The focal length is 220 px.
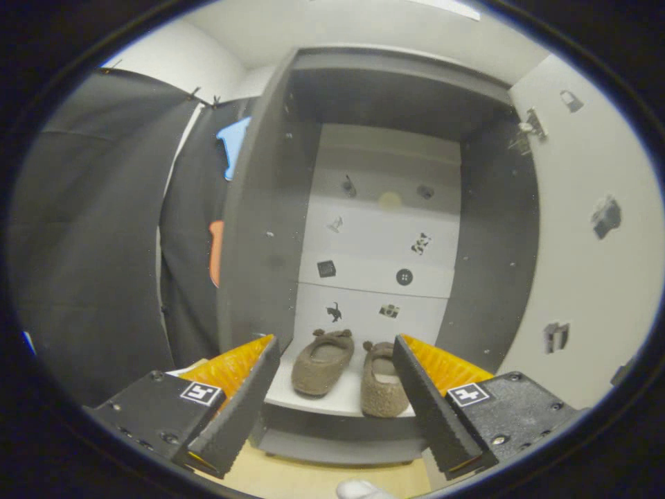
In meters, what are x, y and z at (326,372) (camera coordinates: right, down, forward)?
(-0.009, 0.204, 0.276)

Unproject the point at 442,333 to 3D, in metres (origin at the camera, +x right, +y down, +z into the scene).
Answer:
(0.261, 0.227, 0.449)

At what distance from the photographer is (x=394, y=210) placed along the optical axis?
49.5 cm

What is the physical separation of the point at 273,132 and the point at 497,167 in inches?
15.59

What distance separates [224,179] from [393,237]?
638mm

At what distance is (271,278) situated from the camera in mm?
323

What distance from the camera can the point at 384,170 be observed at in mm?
503

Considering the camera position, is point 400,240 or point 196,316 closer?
point 400,240

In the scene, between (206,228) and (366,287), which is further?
(206,228)

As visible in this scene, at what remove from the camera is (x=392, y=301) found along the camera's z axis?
0.488 metres

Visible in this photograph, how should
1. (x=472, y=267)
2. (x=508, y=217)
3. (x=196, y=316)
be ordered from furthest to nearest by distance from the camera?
(x=196, y=316) > (x=472, y=267) > (x=508, y=217)

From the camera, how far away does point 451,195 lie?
0.481m

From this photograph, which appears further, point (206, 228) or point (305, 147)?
point (206, 228)

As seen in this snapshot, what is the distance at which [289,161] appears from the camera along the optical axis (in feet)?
1.085

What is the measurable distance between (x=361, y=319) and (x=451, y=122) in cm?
58.3

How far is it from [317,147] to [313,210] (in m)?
0.193

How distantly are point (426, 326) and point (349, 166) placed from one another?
48.5 centimetres

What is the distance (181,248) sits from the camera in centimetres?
70.5

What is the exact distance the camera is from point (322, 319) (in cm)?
50.0

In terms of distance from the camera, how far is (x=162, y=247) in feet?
2.320

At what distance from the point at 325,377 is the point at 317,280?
0.885 feet

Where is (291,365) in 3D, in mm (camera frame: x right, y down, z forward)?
(-76, 247, 357)

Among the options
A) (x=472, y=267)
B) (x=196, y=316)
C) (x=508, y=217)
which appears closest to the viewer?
(x=508, y=217)
